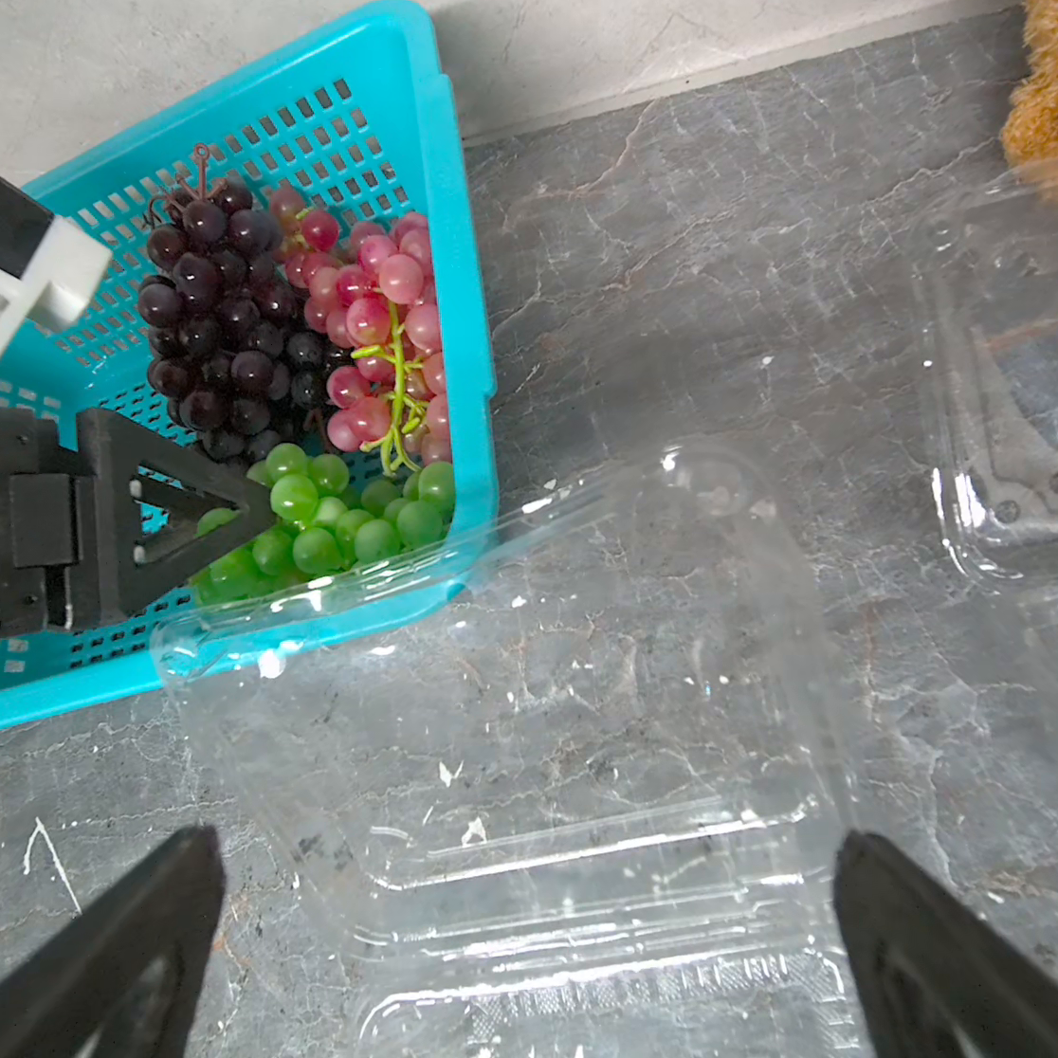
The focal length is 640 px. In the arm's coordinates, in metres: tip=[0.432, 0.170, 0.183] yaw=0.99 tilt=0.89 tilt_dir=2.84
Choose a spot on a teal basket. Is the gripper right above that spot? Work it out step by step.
Teal basket: at (334, 118)
Where the gripper would land: (680, 808)
Error right in the picture ≈ -0.135 m
Error up in the picture ≈ 0.286 m
Picture right, in the arm's axes = (cos(yaw), sin(yaw)) = (cos(0.99), sin(0.99)) = (0.549, 0.836)
Picture up, in the arm's axes = (-sin(yaw), cos(yaw)) = (-0.836, 0.549)
Move = error right × picture right + error up × picture up = -0.135 × (0.549, 0.836) + 0.286 × (-0.836, 0.549) = (-0.313, 0.044) m
Goal = tip + move = (0.432, 0.170) + (-0.313, 0.044) = (0.119, 0.214) m
Length of the move = √((-0.313)² + 0.044²) = 0.316 m
Lined up (within 0.02 m)? 0.316 ≥ 0.02, so no
